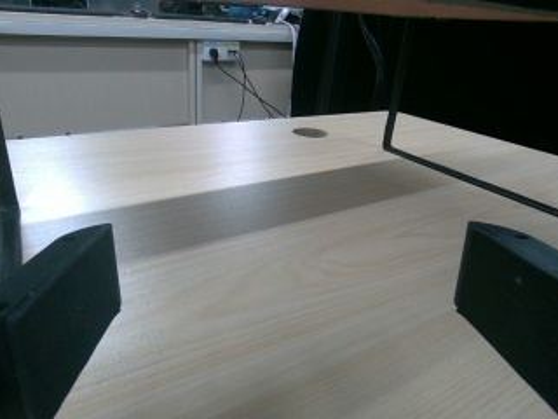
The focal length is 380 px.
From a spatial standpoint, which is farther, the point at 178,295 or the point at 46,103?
the point at 46,103

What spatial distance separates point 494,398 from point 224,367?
14.0 centimetres

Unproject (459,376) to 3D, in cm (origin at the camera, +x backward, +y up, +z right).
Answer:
(-21.1, -9.1, 9.8)

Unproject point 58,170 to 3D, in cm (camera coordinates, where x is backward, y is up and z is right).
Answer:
(-42.0, 4.5, -25.4)

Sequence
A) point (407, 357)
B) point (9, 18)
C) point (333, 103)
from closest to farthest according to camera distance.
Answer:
point (407, 357) < point (9, 18) < point (333, 103)

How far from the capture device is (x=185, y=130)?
0.62 metres

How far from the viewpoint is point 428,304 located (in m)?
0.27

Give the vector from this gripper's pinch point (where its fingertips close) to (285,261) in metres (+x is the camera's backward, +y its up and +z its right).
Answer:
(-0.182, -0.032, 0.002)

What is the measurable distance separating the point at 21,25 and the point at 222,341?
4.106ft

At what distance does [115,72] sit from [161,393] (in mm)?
1286

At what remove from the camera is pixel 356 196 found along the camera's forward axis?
428 millimetres

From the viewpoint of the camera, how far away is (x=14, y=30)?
3.427ft

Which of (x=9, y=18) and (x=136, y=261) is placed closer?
(x=136, y=261)

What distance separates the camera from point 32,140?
1.650 ft

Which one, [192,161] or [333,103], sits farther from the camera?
[333,103]

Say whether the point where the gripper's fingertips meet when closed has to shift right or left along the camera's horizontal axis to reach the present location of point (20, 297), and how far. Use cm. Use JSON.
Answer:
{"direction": "left", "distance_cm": 4.6}

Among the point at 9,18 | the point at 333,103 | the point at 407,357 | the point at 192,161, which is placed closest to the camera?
the point at 407,357

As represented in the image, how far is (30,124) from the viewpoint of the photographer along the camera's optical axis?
116.5cm

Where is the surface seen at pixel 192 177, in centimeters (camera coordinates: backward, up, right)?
(-43.4, 3.7, -10.0)

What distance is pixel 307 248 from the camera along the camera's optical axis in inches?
12.41

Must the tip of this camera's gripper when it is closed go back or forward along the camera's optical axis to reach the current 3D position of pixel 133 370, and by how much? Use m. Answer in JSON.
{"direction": "forward", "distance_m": 0.076}

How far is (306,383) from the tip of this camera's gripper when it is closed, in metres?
0.12

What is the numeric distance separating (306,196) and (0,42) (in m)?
1.15

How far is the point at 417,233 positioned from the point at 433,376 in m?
0.17

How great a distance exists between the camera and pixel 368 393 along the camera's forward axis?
0.638 ft

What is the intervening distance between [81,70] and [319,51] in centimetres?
81.8

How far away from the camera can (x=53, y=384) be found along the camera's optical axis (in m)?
0.07
